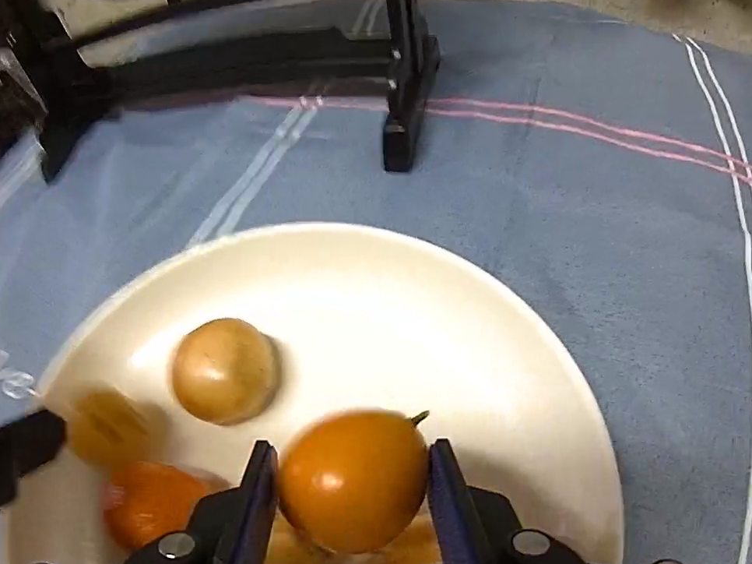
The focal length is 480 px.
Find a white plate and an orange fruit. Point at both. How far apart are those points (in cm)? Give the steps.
White plate: at (371, 318), depth ≈ 20.6 cm
Orange fruit: at (354, 476), depth ≈ 9.8 cm
Difference in the image plane ≈ 3.7 cm
Depth difference = 20.6 - 9.8 = 10.8 cm
Distance = √(difference in the image plane² + depth difference²) = √(3.7² + 10.8²) = 11.4 cm
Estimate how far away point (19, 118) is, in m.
1.138
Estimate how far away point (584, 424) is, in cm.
14.8
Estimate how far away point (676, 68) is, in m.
0.266
